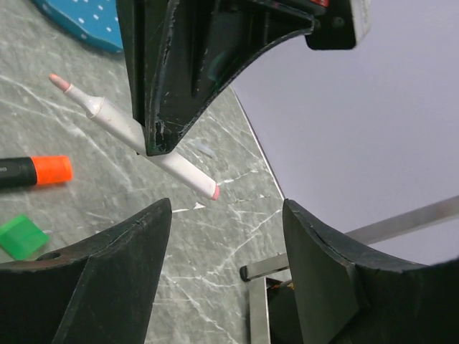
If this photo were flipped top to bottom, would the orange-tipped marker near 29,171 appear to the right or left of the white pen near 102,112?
left
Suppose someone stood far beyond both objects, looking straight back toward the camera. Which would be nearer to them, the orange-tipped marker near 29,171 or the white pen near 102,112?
the orange-tipped marker
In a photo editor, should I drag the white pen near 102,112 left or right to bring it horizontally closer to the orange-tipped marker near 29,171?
left
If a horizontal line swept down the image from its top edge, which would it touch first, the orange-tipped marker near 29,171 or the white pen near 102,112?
the white pen
